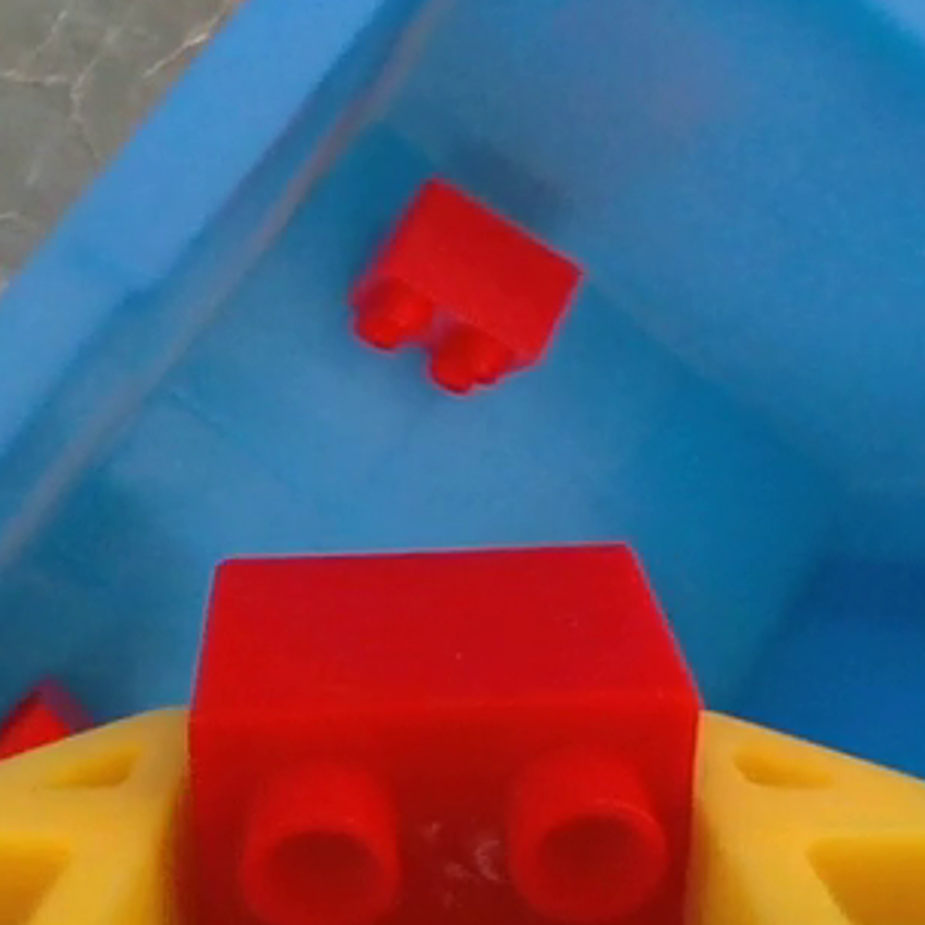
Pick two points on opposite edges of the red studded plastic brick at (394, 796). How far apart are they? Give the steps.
Real size: about 3.2 cm
Edge pixels: (182, 796), (693, 796)
Size in the image = 693 - 182 = 511 px
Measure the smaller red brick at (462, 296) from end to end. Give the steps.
Real size: about 3.3 cm
Edge pixels: (381, 246), (545, 349)
Size in the image = sqrt((545 - 381)^2 + (349 - 246)^2) = 194 px
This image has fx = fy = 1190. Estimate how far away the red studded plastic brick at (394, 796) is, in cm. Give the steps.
Distance = focal length * real size / size in the image = 1190 * 3.2 / 511 = 7.5 cm
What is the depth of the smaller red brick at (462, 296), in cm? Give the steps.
Distance = focal length * real size / size in the image = 1190 * 3.3 / 194 = 20.2 cm
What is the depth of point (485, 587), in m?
0.086
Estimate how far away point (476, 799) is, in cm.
7.5
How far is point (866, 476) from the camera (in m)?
0.233
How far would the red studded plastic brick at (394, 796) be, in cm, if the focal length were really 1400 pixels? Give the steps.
Distance = focal length * real size / size in the image = 1400 * 3.2 / 511 = 8.8 cm
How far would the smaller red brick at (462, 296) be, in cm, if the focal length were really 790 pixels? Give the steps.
Distance = focal length * real size / size in the image = 790 * 3.3 / 194 = 13.4 cm
